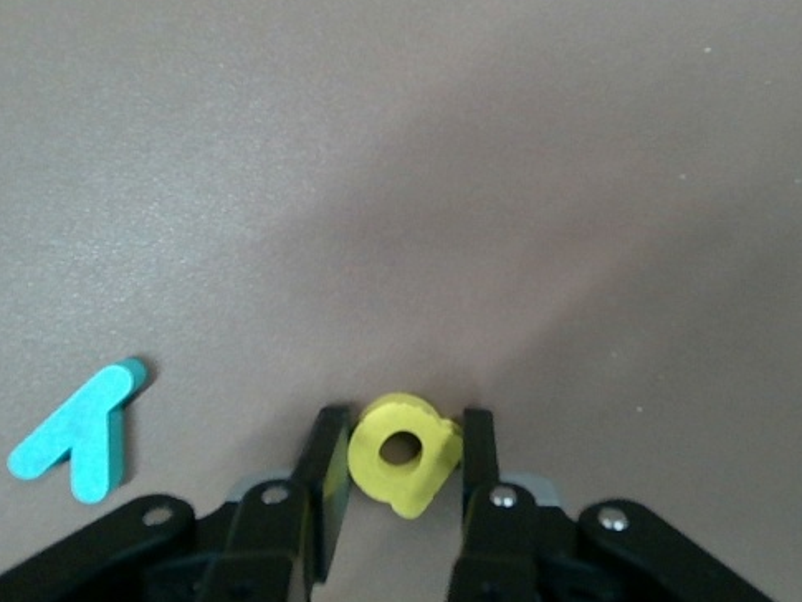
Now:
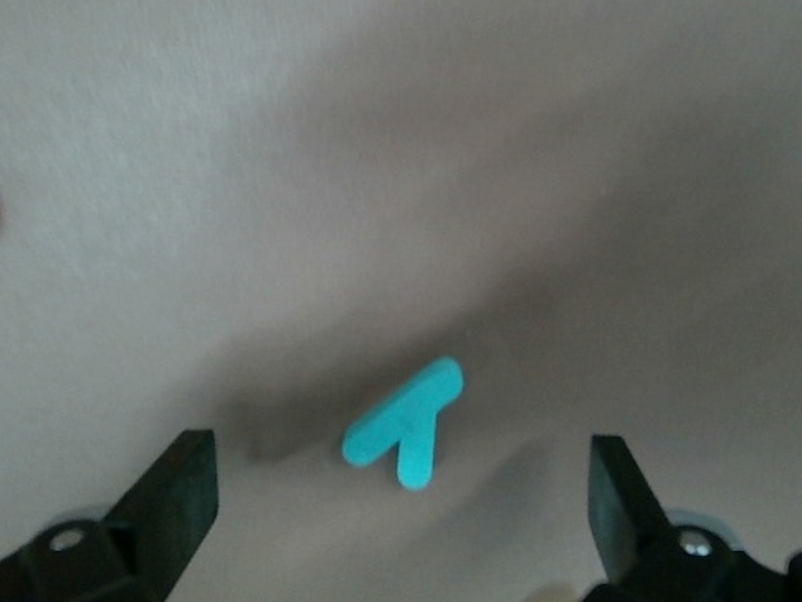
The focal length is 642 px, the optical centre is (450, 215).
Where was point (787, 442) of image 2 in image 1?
[527, 433]
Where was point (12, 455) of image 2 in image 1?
out of view
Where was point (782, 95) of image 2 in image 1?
[459, 67]
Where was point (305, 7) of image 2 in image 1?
out of view
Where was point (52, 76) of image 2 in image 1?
out of view
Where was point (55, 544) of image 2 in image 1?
on the gripper
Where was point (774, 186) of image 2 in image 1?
[465, 157]
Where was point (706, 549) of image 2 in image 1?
on the gripper
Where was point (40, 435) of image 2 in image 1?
out of view
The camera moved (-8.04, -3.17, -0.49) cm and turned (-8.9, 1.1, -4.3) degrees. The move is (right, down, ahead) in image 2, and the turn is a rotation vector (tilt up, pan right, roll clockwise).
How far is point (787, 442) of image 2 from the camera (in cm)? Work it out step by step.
Same point in image 1: (527, 433)
Lens distortion: small
Corrected for the turn = (527, 433) rotated by (8.9, -1.1, 4.3) degrees = (500, 331)
Shift in x = 500 - 787 = -287 px
Pixels from centre = 500 - 450 = 50 px
Depth = (focal length * move right - pixels from centre * move ahead) / shift = (642 * (-8.04) - 50 * (-0.49)) / (-287) = (-5161.68 - (-24.5)) / (-287) = -5137.18 / (-287) = 17.9 cm
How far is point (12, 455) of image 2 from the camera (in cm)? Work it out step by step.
Same point in image 1: out of view, so can't triangulate
Depth ≈ 16.1 cm
